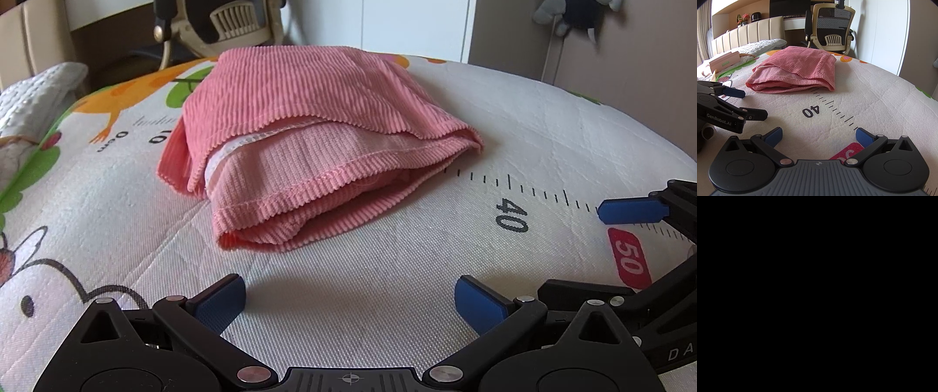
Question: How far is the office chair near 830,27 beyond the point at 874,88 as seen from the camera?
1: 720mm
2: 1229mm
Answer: 1

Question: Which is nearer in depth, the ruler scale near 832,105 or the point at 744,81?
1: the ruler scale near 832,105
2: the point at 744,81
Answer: 1

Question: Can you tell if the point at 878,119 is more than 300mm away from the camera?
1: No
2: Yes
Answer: 1

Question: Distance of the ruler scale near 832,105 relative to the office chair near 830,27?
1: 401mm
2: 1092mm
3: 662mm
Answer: 2

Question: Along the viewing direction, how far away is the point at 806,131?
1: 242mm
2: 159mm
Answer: 2

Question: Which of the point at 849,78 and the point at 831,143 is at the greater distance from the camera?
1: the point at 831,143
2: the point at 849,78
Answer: 2

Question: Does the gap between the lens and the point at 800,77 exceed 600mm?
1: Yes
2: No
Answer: 2

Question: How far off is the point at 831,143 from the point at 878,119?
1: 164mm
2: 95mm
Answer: 2

